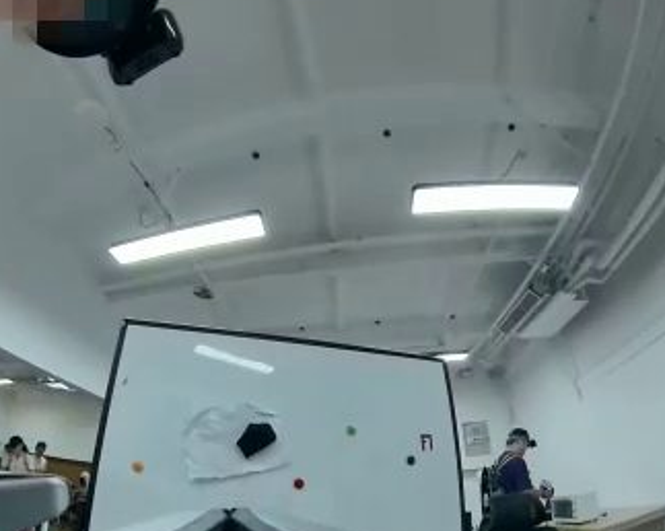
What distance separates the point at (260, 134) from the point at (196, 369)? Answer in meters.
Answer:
2.24 meters
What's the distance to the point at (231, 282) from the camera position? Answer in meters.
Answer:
3.51 meters
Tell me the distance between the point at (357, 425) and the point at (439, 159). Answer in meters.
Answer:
2.63 meters
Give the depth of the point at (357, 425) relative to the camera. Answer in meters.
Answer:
0.92 meters
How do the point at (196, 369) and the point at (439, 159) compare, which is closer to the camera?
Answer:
The point at (196, 369)
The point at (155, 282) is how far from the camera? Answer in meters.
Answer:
3.32 meters
